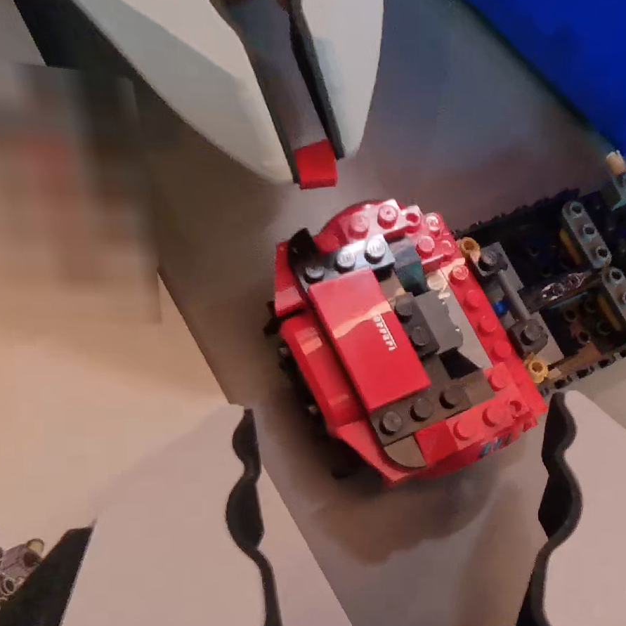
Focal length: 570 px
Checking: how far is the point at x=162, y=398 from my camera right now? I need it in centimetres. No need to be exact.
15 centimetres
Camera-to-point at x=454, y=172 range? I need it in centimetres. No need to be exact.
19 centimetres
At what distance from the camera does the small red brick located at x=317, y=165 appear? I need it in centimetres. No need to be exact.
13 centimetres
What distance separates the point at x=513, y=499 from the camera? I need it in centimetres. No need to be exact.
14 centimetres
